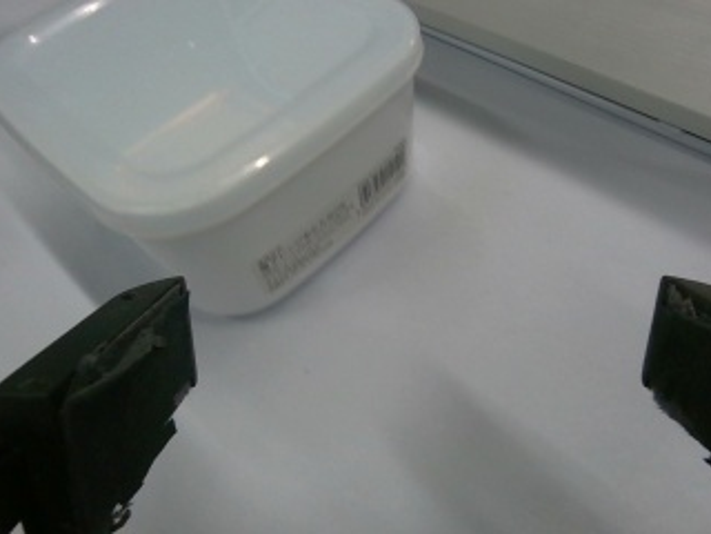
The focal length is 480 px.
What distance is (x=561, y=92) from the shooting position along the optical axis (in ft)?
0.713

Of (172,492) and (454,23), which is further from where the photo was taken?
(454,23)

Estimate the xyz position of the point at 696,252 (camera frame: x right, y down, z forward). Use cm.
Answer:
(12.0, -0.5, 16.4)

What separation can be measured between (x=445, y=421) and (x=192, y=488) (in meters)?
0.077

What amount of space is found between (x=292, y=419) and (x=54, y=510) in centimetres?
9.2

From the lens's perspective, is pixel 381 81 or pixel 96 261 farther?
pixel 96 261

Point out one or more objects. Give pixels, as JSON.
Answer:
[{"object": "container", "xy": [207, 123]}]

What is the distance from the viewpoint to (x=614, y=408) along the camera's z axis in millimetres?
139

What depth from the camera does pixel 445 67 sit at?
237 millimetres

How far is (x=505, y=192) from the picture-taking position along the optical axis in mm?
190

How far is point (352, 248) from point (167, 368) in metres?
0.110

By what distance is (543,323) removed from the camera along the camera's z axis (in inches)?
6.18

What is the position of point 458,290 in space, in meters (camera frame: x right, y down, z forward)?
(0.036, 0.008, 0.168)

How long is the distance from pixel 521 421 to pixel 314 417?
0.062 metres

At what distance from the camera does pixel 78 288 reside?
188 mm

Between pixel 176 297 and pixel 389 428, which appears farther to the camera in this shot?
pixel 389 428

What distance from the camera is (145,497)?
0.467ft

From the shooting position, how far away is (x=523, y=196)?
0.188 metres
